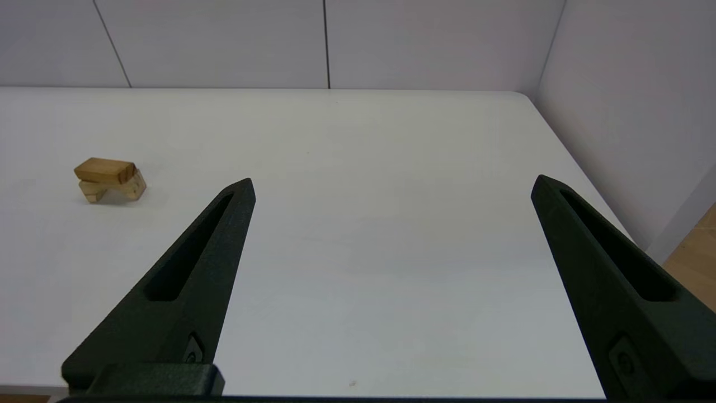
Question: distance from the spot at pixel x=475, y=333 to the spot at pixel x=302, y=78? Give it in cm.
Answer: Taking depth into account, the spot at pixel x=475, y=333 and the spot at pixel x=302, y=78 are 55.0 cm apart.

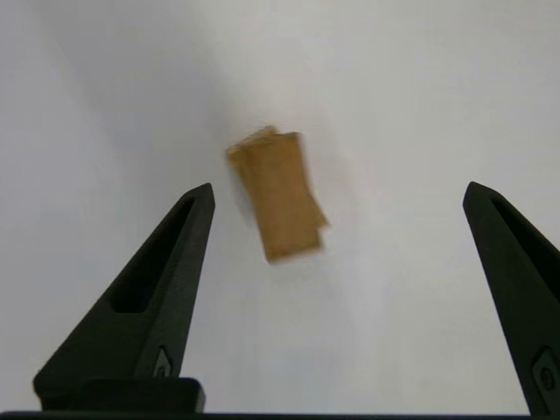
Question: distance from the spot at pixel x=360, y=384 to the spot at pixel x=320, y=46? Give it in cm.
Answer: Taking depth into account, the spot at pixel x=360, y=384 and the spot at pixel x=320, y=46 are 28.2 cm apart.

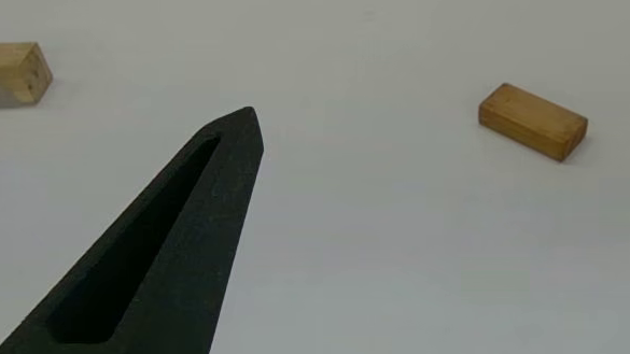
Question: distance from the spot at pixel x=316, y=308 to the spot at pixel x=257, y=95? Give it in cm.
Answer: Taking depth into account, the spot at pixel x=316, y=308 and the spot at pixel x=257, y=95 are 17.1 cm apart.

